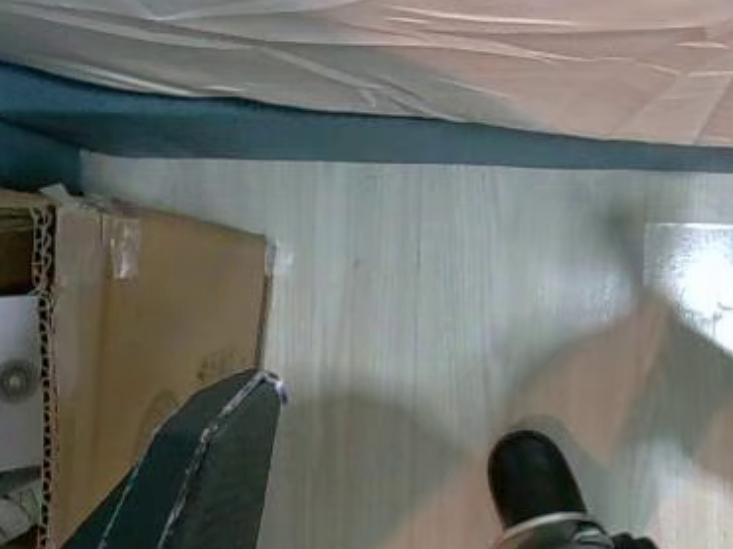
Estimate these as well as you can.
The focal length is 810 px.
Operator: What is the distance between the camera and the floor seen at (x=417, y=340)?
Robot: 659 mm or so.
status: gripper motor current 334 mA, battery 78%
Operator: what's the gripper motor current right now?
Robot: 334 mA
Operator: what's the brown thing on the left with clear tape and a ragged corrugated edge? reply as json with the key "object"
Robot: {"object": "cardboard box"}
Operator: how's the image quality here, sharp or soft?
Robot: it's fairly soft and grainy, with a bright glare spot on the right.
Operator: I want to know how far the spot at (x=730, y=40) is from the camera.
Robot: The camera is 291 mm from the spot at (x=730, y=40).
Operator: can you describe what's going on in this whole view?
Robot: the camera is looking down at a pale, wood-look floor with an open cardboard box on the left and a dark, pointed piece in front of it. a wrinkled, light-coloured sheet with a dark blue-green edge below it runs across the top. a black rounded object pokes in from the bottom, and there are soft shadows on the floor.
